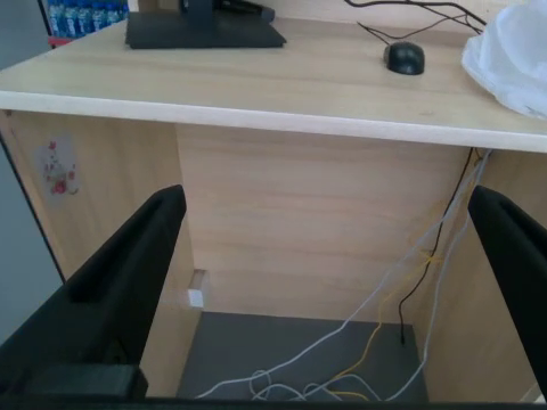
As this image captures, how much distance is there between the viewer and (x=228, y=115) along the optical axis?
0.35m

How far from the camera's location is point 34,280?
1432 mm

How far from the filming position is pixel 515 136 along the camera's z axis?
337 millimetres

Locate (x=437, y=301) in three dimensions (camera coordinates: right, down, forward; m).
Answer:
(0.468, 0.277, 1.028)

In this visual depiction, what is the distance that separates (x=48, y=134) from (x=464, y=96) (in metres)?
0.51

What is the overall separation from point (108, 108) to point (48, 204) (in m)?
0.24

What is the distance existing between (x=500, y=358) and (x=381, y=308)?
465 millimetres

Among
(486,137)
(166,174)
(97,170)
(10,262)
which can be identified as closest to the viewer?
(486,137)

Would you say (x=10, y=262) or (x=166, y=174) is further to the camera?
(x=10, y=262)

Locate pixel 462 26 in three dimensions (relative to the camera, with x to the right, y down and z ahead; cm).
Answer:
(36.6, -34.7, 69.6)

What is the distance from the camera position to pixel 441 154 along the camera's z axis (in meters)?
0.84

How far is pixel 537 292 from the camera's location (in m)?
0.09

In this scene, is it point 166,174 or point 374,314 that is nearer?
point 166,174

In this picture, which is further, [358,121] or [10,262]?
[10,262]

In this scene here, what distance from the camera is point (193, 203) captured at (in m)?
0.99

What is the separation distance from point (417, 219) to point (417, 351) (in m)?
0.47

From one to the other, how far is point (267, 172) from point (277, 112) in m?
0.56

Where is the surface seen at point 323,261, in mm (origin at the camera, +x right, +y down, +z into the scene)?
(144, 167, 1080)

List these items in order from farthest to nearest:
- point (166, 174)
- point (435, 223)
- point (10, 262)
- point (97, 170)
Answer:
point (10, 262)
point (435, 223)
point (166, 174)
point (97, 170)

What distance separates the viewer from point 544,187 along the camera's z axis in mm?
620

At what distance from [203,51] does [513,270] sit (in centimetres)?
50.0

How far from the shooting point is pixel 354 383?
108.0cm

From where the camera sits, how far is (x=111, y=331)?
0.262 ft
